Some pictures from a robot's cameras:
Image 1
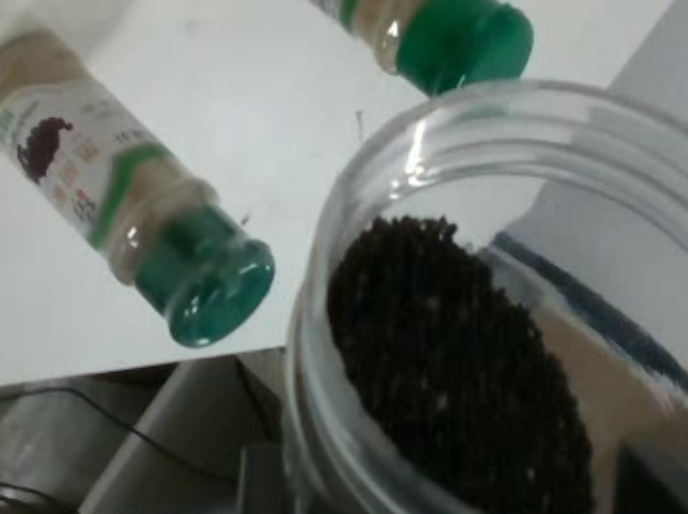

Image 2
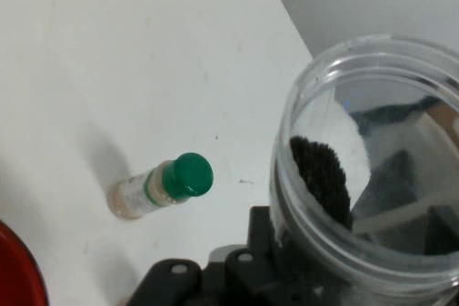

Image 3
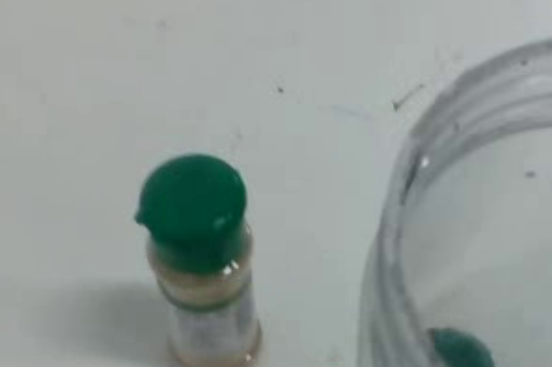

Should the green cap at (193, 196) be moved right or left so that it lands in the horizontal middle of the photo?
right

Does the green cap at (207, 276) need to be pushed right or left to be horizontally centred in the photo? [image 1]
right

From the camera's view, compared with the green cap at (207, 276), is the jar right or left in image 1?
right

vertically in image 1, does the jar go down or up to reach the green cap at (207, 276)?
down

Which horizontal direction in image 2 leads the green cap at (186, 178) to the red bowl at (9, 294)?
left

